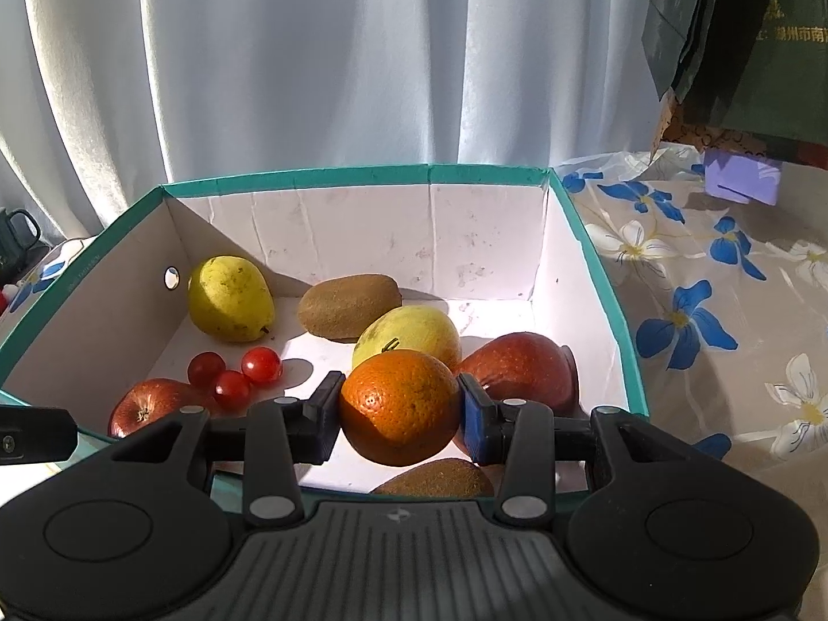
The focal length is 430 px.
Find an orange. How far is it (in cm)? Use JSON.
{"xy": [400, 400], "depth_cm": 11.3}
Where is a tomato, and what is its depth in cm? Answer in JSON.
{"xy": [260, 364], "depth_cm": 25.8}
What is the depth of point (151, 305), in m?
0.286
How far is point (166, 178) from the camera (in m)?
0.445
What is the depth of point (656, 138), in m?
0.346
